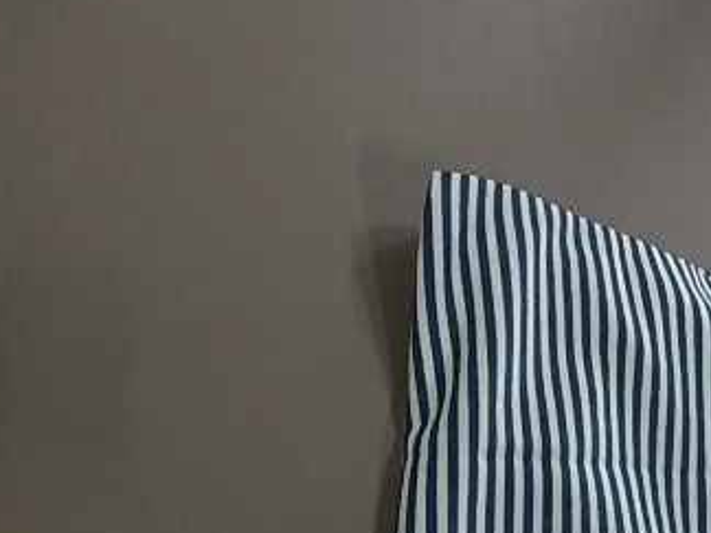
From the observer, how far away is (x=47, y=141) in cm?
30.5

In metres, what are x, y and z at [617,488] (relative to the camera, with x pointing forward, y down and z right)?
(0.314, 0.070, 0.082)

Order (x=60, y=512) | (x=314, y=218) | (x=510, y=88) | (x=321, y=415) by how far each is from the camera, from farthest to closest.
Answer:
1. (x=510, y=88)
2. (x=314, y=218)
3. (x=321, y=415)
4. (x=60, y=512)

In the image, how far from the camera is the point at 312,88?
0.34m

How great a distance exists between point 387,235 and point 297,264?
32 mm

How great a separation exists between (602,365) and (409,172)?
90 millimetres

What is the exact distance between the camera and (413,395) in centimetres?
31.2

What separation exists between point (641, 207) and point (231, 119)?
0.15m

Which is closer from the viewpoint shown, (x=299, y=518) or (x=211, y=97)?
(x=299, y=518)

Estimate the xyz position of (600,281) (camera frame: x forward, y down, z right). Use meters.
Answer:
(0.333, 0.005, 0.081)

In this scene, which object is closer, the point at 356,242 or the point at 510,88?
the point at 356,242

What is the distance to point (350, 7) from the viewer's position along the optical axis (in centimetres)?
35.3

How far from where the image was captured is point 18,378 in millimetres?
281

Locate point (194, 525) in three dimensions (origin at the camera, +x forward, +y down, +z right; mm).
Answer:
(281, 69, -42)

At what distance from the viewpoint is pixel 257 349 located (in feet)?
0.99

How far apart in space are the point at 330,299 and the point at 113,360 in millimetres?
65

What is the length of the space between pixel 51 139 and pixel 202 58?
0.177ft

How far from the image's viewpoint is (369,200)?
33.2cm

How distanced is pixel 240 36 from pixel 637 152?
0.15m

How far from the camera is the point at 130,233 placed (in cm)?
30.3

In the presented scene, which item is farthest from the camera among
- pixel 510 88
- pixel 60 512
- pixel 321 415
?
pixel 510 88

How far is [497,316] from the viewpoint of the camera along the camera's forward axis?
31.3 cm

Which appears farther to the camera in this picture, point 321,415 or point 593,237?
point 593,237
